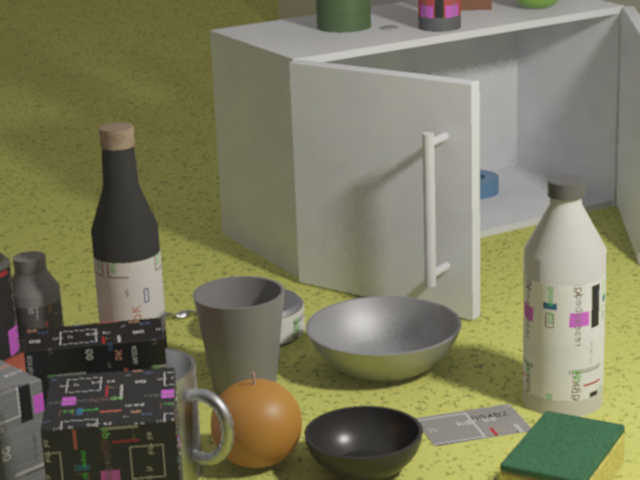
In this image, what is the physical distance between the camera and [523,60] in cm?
189.8

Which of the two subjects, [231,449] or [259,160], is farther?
[259,160]

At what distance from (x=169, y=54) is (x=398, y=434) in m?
1.604

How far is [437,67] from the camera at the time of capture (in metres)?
1.850

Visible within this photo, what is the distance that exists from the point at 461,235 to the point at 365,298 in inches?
4.41

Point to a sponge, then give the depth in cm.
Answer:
[566,450], 114.4 cm

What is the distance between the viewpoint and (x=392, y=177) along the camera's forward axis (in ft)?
4.865

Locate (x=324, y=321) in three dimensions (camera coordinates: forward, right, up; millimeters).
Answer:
(1407, 4, -75)

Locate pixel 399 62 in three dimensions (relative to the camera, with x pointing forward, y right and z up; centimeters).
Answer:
(182.0, 9.5, 21.3)

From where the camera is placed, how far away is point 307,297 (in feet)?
5.110

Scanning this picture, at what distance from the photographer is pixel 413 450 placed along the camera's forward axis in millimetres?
1166

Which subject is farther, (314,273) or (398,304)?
(314,273)

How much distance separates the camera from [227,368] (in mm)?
1321

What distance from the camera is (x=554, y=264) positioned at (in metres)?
1.231

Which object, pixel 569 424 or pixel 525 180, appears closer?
pixel 569 424

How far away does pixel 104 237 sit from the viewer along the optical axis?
52.43 inches

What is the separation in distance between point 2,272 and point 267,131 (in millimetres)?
386

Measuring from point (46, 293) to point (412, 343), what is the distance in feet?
1.117
